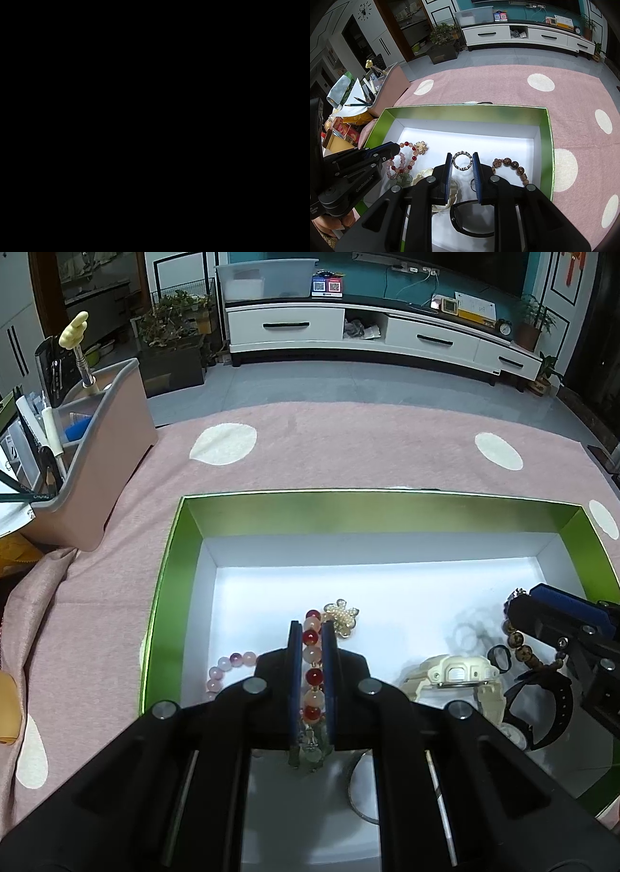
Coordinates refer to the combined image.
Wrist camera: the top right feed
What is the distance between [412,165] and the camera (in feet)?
0.65

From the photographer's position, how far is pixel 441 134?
216 millimetres

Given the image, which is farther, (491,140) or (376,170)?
(491,140)

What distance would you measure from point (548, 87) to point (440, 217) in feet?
1.07

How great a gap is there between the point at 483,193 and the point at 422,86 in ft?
1.14

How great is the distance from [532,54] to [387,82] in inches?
59.57

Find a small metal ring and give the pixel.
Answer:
(462, 160)

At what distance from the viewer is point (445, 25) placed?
121.5 centimetres

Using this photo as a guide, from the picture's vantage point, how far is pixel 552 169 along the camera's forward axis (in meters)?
0.07

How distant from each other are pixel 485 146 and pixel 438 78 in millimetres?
256

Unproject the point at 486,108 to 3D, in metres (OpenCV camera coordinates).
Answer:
(0.027, -0.020, 0.137)

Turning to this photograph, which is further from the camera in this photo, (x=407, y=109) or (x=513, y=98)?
(x=513, y=98)

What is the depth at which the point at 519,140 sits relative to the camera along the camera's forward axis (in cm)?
16.8

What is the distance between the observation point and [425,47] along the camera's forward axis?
244.0 centimetres

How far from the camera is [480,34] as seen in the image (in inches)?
46.15

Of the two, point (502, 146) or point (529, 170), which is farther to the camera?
point (502, 146)

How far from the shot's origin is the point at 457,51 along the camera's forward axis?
1411 millimetres

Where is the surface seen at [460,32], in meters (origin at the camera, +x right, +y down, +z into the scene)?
(-0.039, -1.338, 1.328)
